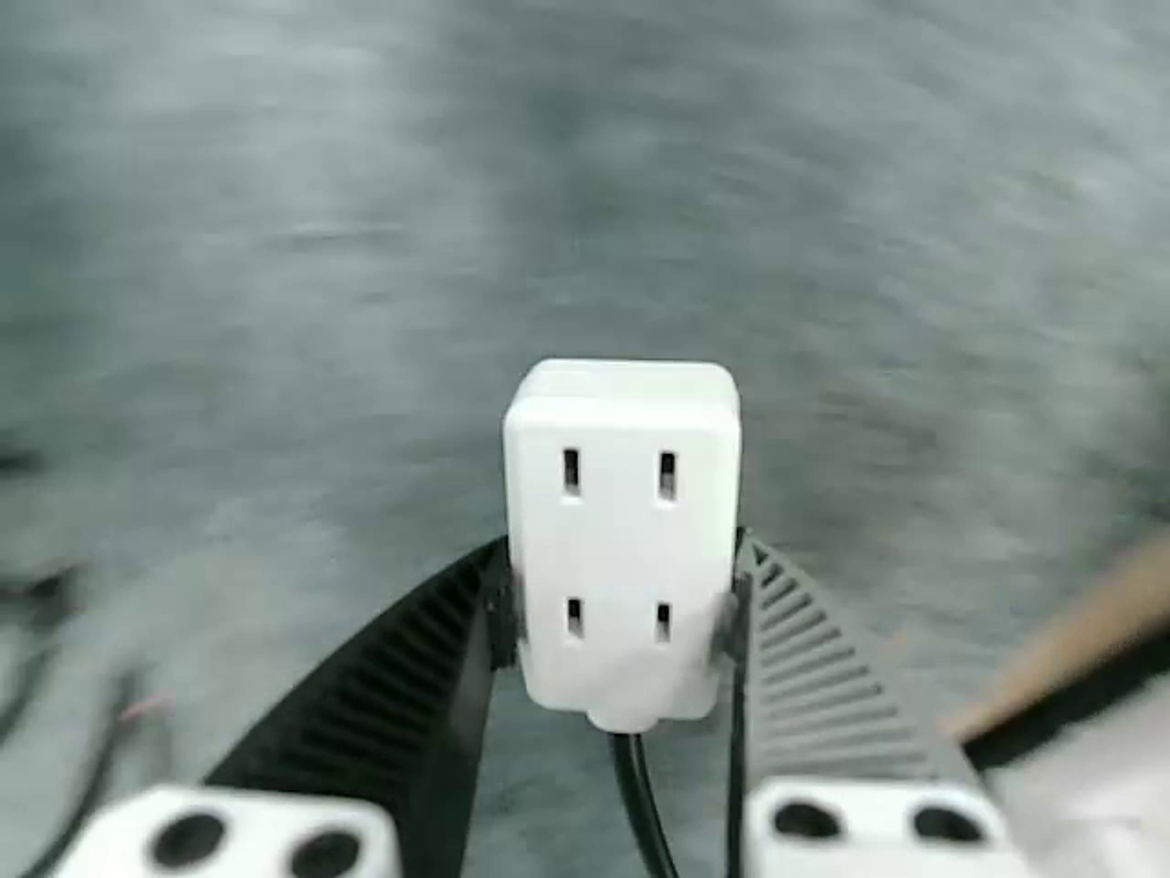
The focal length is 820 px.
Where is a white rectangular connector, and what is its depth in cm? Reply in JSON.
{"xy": [618, 449], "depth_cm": 10.5}
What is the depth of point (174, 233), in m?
0.14
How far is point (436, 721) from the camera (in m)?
0.09
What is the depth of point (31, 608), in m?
0.19
